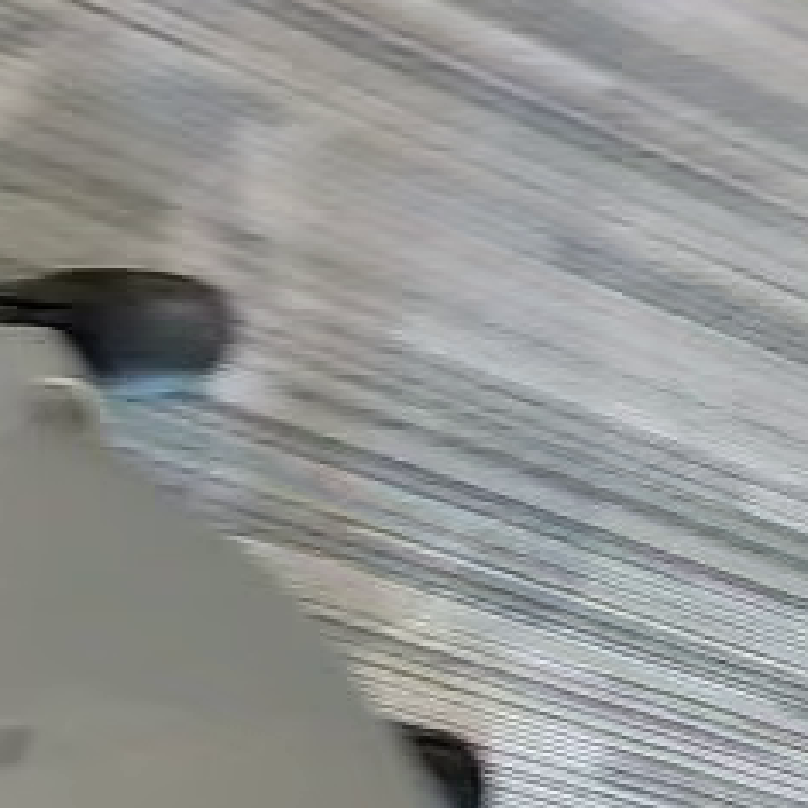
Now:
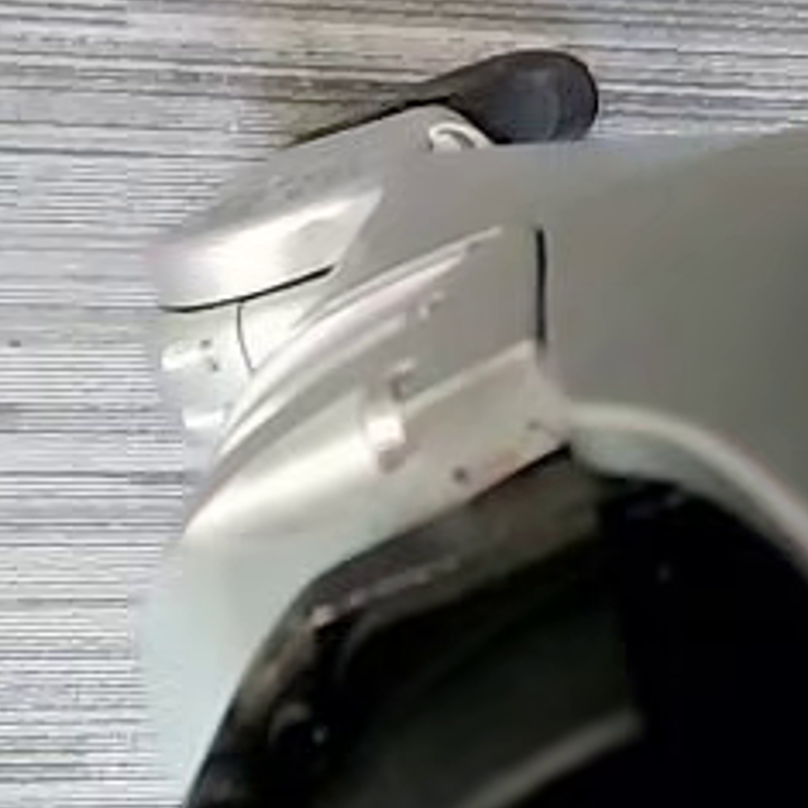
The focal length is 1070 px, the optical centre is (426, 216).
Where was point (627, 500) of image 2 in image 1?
moved
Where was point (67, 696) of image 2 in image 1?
out of view
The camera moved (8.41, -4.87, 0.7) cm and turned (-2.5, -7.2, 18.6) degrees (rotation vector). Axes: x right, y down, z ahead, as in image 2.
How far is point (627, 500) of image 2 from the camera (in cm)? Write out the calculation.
In image 1: it moved, so can't triangulate
Depth by eye ≈ 10.4 cm
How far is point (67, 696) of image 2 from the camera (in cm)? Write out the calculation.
In image 1: out of view, so can't triangulate
Depth by eye ≈ 59.6 cm
